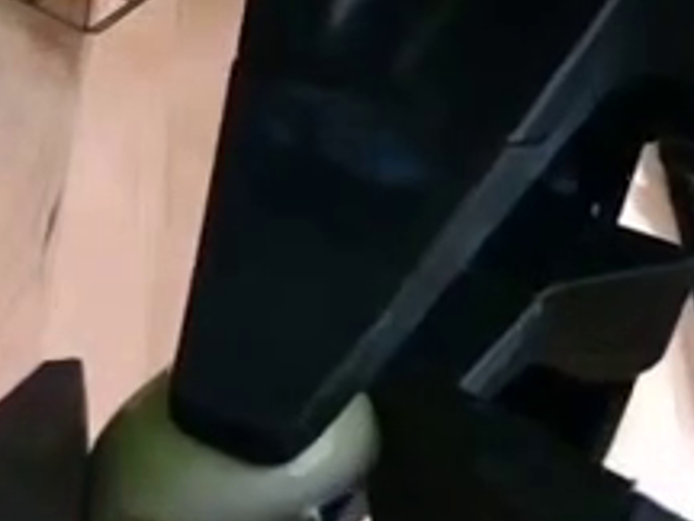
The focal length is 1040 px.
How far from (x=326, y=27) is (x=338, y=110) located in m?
0.011

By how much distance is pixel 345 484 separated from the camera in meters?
0.100

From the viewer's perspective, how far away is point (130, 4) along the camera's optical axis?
0.472 metres

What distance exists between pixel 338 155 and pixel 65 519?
0.145 ft

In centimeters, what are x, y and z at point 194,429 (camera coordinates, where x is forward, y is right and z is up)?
(9.4, -1.4, -1.5)

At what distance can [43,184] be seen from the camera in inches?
15.94

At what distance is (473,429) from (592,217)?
0.241 feet

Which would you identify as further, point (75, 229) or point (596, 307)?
point (75, 229)

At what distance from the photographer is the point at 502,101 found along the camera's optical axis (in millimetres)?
109

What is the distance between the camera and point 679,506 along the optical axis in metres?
0.641

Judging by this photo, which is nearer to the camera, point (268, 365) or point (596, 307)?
point (268, 365)

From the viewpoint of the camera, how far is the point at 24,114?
41.2 centimetres

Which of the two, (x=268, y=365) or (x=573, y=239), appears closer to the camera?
(x=268, y=365)

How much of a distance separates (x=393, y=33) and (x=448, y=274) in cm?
2.7

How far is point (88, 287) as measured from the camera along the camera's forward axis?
40.2 centimetres

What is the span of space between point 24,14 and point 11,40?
0.060 feet

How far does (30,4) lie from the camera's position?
438 millimetres

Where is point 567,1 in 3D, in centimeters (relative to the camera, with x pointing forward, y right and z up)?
(11.4, 2.2, 2.7)

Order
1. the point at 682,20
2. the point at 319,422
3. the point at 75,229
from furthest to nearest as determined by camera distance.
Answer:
the point at 75,229, the point at 682,20, the point at 319,422

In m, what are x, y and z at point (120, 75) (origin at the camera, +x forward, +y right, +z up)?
(0.463, -0.103, 0.084)

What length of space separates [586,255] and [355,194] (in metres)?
0.056

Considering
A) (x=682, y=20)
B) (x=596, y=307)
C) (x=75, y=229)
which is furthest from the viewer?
(x=75, y=229)

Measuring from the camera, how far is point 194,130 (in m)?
0.483
